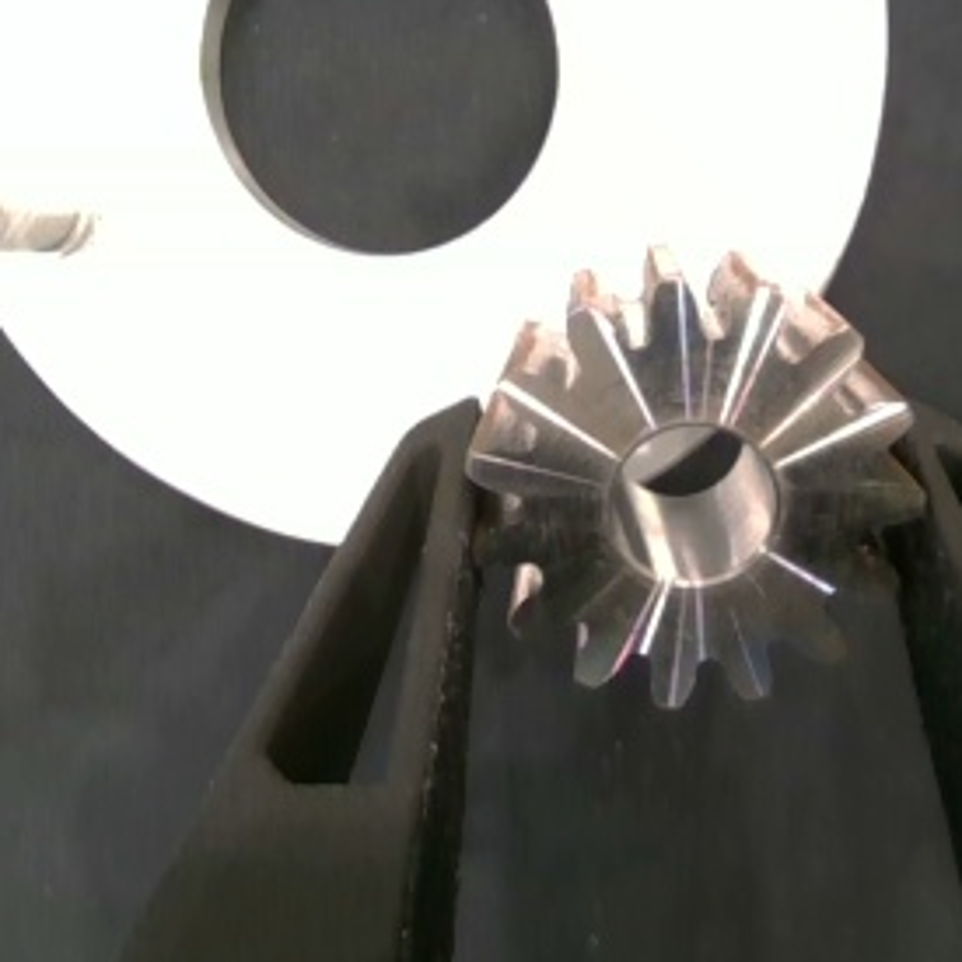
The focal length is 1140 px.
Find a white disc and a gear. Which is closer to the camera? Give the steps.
White disc: at (250, 348), depth ~ 17.0 cm
Gear: at (690, 421), depth ~ 10.0 cm
Depths: 10.0 < 17.0
Closer to the camera: gear
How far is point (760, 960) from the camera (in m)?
0.192
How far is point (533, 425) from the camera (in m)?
0.102
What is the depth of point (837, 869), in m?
0.187
